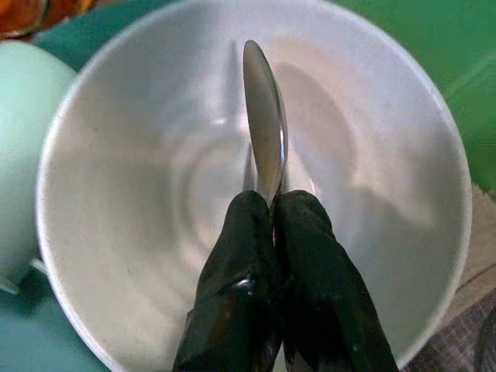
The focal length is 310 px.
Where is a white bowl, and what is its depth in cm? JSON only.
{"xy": [145, 154], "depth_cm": 13.9}
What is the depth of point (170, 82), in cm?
12.9
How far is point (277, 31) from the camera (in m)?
0.12
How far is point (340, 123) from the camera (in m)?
0.14
